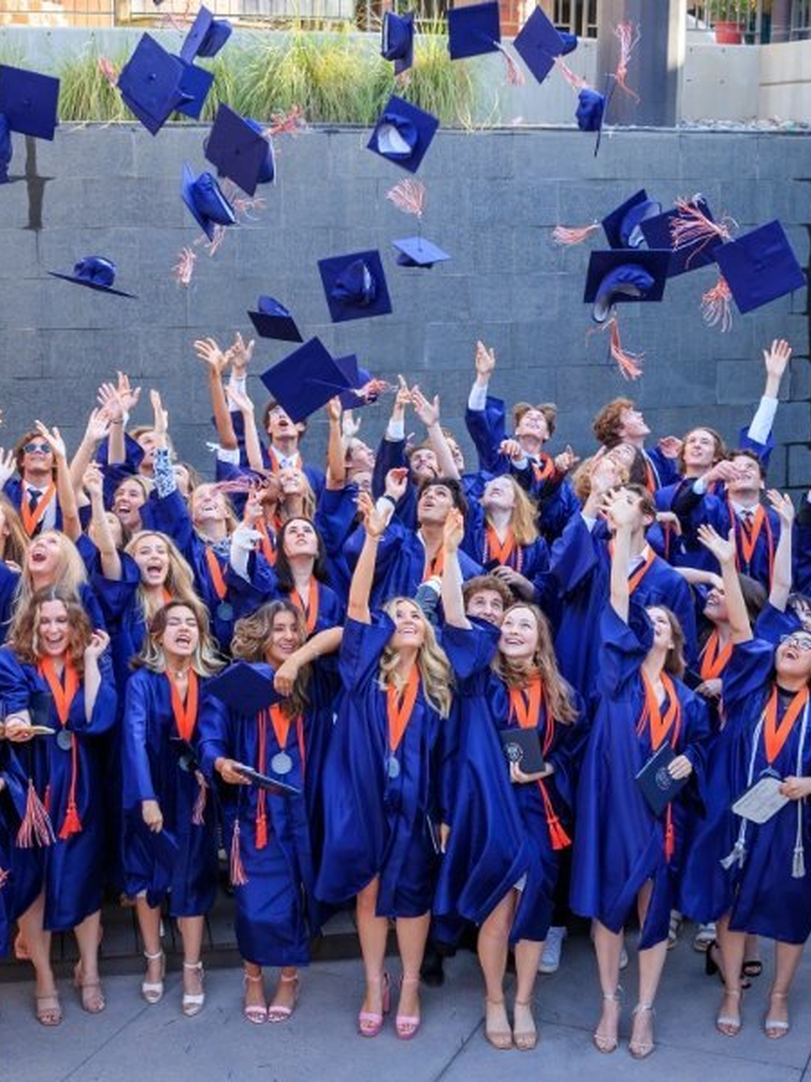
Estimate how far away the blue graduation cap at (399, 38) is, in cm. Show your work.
Edge pixels: (399, 12), (396, 72)
Real size ≈ 30.5 cm
Size in the image = sqrt((399 - 396)^2 + (72 - 12)^2) = 60 px
Focal length ≈ 1690 px
Depth = focal length * real size / size in the image = 1690 * 30.5 / 60 = 859.1 cm
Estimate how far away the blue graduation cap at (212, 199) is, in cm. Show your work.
Edge pixels: (187, 167), (223, 229)
Real size ≈ 32.8 cm
Size in the image = sqrt((223 - 187)^2 + (229 - 167)^2) = 72 px
Depth = focal length * real size / size in the image = 1690 * 32.8 / 72 = 769.9 cm
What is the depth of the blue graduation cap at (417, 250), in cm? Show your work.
Edge pixels: (396, 255), (449, 255)
Real size ≈ 26.2 cm
Size in the image = 449 - 396 = 53 px
Depth = focal length * real size / size in the image = 1690 * 26.2 / 53 = 835.4 cm
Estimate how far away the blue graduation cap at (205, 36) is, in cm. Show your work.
Edge pixels: (210, 10), (186, 60)
Real size ≈ 27.6 cm
Size in the image = sqrt((210 - 186)^2 + (60 - 10)^2) = 55 px
Depth = focal length * real size / size in the image = 1690 * 27.6 / 55 = 848.1 cm
